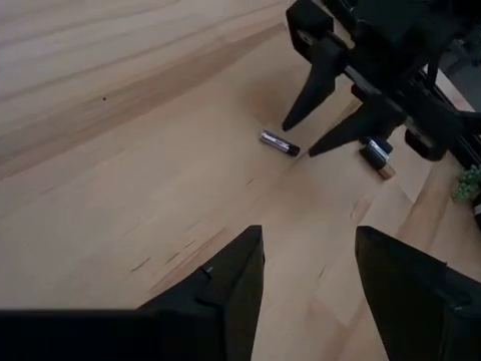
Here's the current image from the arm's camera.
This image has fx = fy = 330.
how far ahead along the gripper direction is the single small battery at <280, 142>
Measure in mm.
That'd be 214 mm.
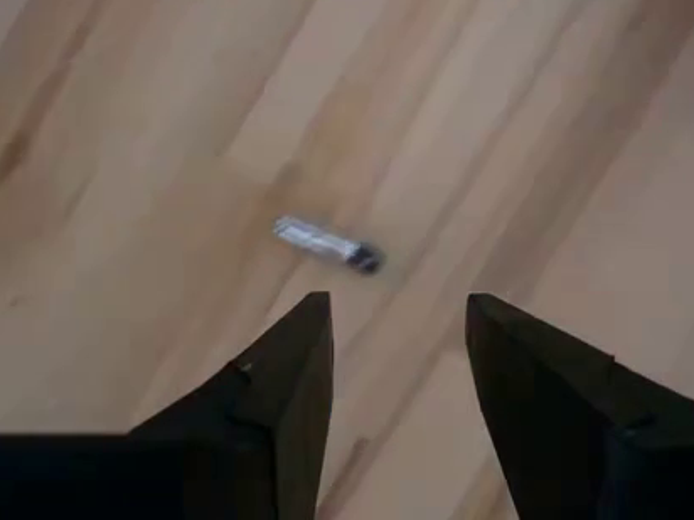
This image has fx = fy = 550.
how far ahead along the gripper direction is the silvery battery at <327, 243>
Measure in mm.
That'd be 105 mm.
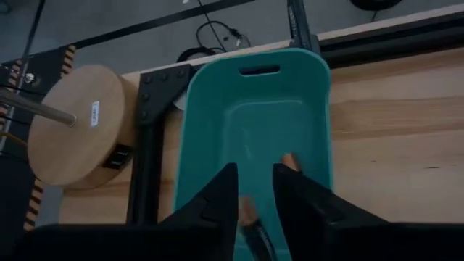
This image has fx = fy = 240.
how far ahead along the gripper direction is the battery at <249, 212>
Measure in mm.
That'd be 58 mm.
